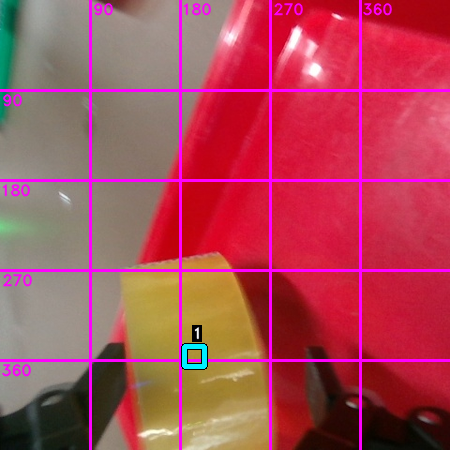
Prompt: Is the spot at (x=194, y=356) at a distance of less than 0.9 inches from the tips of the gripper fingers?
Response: No.

